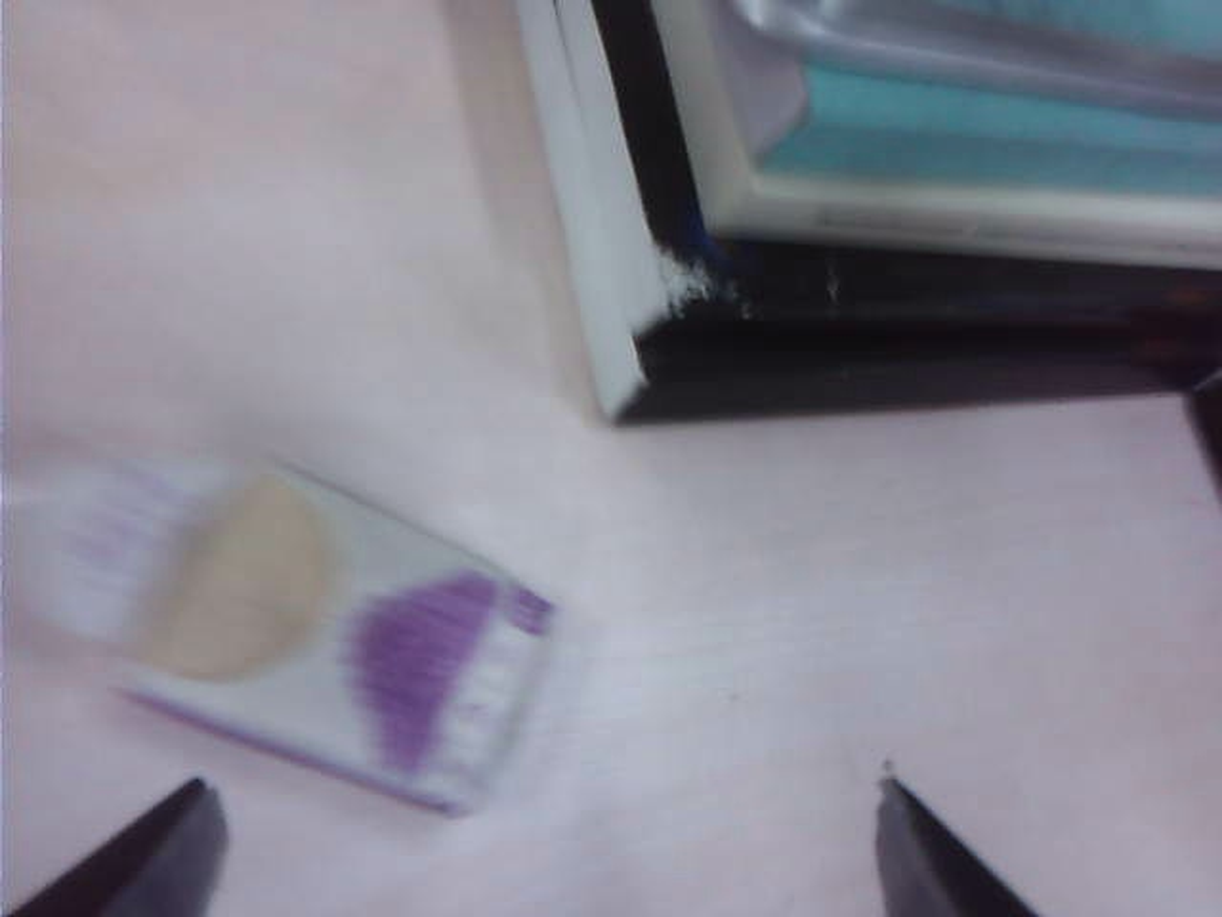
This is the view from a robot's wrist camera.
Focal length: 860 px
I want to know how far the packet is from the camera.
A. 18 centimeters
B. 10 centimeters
A.
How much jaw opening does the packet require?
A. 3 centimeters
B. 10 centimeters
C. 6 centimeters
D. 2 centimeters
C.
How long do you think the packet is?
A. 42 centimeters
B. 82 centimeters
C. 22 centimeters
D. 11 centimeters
D.
